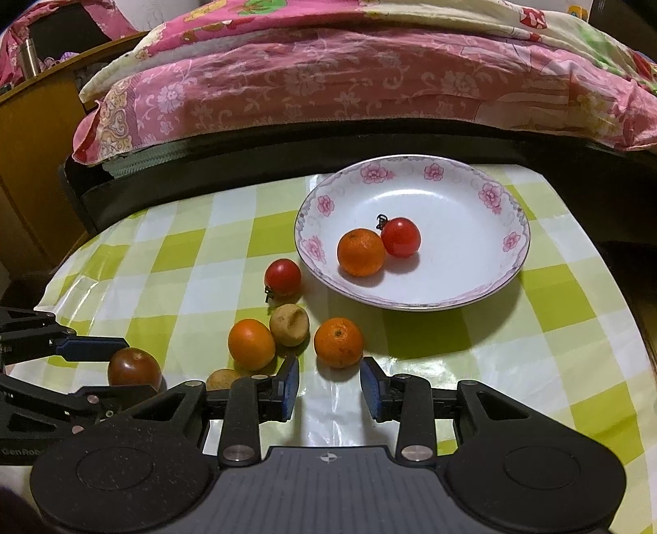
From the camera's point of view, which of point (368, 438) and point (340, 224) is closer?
point (368, 438)

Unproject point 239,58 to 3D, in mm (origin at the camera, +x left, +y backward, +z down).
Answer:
(102, -258, -260)

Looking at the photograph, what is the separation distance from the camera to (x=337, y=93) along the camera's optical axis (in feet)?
0.896

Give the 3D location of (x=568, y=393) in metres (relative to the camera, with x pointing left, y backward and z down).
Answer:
(-0.152, -0.143, 0.066)

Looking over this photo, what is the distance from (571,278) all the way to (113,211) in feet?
1.888

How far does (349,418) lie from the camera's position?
0.552 feet

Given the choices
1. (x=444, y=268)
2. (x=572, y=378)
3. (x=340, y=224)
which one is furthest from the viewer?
(x=340, y=224)

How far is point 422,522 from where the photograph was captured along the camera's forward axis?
3.6cm

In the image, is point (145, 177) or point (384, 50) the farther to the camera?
point (145, 177)

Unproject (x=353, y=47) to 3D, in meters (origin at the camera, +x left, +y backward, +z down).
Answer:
(-0.023, -0.241, -0.251)

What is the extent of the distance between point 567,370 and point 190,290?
0.307 m

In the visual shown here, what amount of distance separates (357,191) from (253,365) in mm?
186

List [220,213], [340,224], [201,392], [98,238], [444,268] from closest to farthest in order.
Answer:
[201,392], [444,268], [340,224], [220,213], [98,238]

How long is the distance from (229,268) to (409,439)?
0.238 m

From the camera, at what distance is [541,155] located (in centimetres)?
27.7

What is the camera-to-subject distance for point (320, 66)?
0.253 m

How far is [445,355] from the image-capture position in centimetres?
18.3

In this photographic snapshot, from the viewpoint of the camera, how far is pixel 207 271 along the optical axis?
26.8 cm

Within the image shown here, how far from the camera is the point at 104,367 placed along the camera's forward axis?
0.210 meters

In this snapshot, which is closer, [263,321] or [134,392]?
[134,392]

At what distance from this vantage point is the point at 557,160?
0.276 m

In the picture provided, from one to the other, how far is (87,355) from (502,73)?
0.454 meters

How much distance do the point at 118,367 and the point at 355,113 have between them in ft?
1.054
